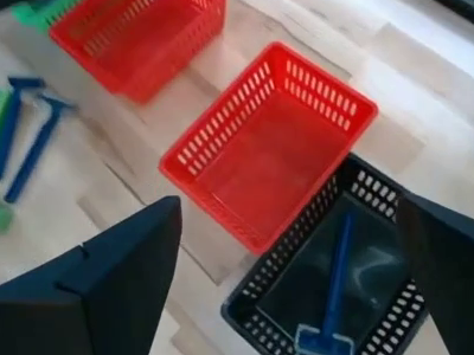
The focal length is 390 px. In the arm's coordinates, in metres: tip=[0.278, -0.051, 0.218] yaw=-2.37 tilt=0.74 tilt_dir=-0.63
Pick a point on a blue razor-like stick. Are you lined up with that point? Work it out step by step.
Blue razor-like stick: pixel (332, 294)
Where the gripper would land if lowered straight down: (316, 272)
Offset right in the image ≈ 0.012 m
Offset up in the image ≈ -0.017 m
Image right, in the arm's axes = (cos(yaw), sin(yaw)) = (cos(-2.37), sin(-2.37)) = (-0.717, -0.697)
Image up, in the arm's axes = (-sin(yaw), cos(yaw)) = (0.697, -0.717)
Move = offset right · image right + offset up · image up = 0.012 · (-0.717, -0.697) + (-0.017) · (0.697, -0.717) = (-0.020, 0.004) m
Goal = tip + move = (0.278, -0.051) + (-0.020, 0.004) = (0.258, -0.047) m
Distance to move = √((-0.020)² + 0.004²) = 0.02040 m
Lined up (within 0.02 m)? 0.02040 ≥ 0.02, so no
